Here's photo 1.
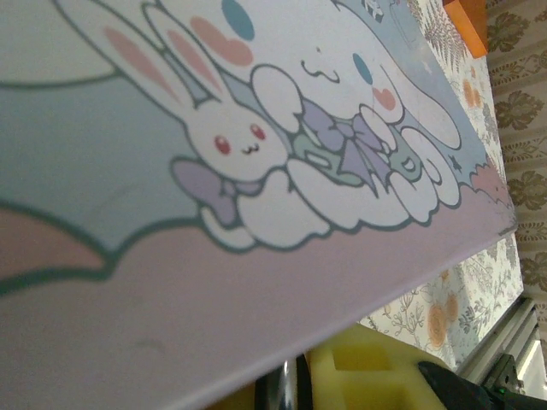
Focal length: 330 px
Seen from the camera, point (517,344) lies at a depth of forty-seven centimetres.
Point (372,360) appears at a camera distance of seven centimetres.
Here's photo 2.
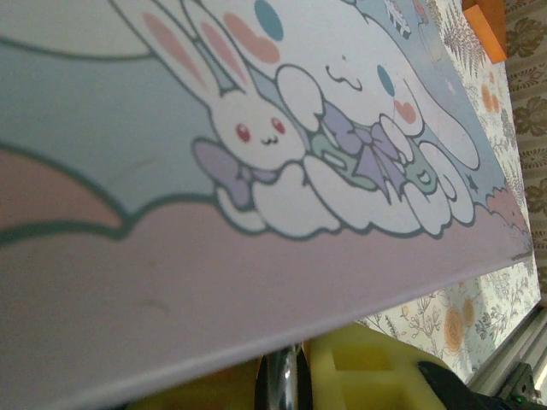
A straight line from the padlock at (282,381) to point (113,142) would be four centimetres long.
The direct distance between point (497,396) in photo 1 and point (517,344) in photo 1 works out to eighteen centimetres.
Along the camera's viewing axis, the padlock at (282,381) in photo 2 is five centimetres out.
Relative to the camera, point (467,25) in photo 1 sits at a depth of forty-five centimetres.
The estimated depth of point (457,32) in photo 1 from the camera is forty-six centimetres.
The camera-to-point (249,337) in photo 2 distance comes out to five centimetres.
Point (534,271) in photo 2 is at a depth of fifty-two centimetres.
